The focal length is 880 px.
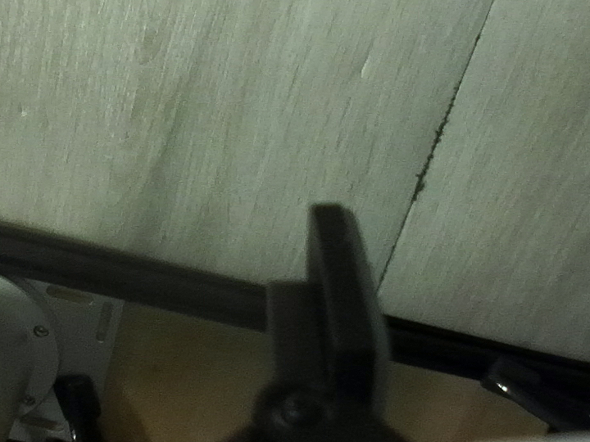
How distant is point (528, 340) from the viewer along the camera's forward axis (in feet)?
1.842

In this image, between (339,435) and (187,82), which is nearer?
(339,435)

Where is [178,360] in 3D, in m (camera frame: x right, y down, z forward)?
(-0.076, 0.090, 0.565)

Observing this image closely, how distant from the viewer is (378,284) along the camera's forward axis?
54.1 centimetres

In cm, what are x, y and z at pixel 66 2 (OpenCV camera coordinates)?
(-11.9, -11.5, 45.7)

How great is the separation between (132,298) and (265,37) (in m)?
0.172

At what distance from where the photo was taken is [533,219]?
52.3 cm

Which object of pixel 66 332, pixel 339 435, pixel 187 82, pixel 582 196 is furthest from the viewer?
pixel 66 332

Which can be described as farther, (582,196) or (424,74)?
(582,196)

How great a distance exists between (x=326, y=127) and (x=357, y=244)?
0.362 m

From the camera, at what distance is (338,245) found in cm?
13.3

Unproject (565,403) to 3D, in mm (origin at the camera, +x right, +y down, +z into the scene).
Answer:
(162, 110, 540)

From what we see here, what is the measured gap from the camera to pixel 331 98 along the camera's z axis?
485mm

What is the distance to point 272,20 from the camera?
0.465m

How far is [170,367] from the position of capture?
0.568 m

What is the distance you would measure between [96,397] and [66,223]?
126 mm

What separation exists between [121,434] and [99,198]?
17.8cm

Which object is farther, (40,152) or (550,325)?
(550,325)

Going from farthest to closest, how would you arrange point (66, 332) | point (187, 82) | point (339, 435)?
point (66, 332) → point (187, 82) → point (339, 435)

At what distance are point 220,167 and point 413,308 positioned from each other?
15.0cm

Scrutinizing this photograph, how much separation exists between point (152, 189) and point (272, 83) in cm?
9.4

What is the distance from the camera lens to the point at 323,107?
0.487m

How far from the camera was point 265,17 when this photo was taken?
0.464m
